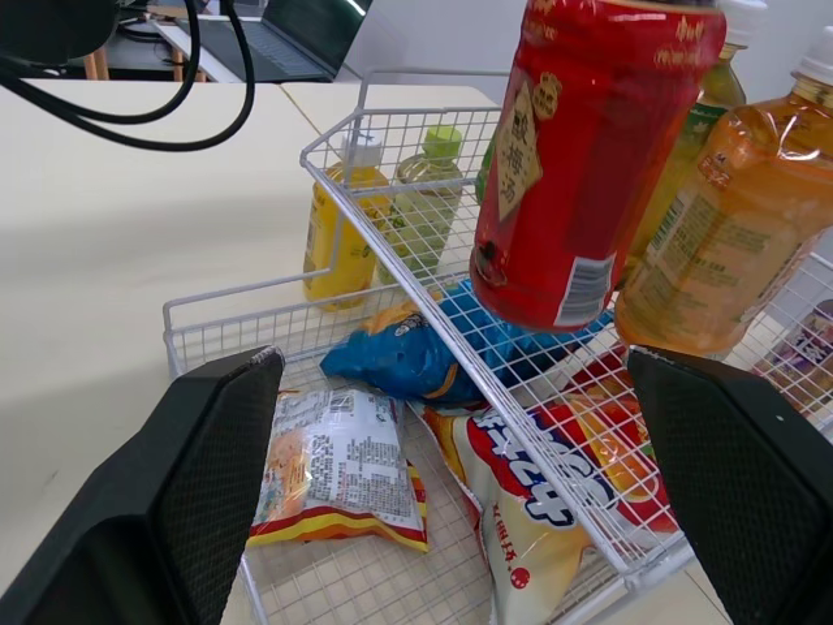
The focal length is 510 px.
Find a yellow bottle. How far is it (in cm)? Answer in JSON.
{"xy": [750, 214], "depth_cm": 20.2}
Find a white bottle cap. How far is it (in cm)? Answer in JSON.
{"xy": [816, 65], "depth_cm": 18.2}
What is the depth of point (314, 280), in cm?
42.3
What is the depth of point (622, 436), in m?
0.289
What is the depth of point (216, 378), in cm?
7.6
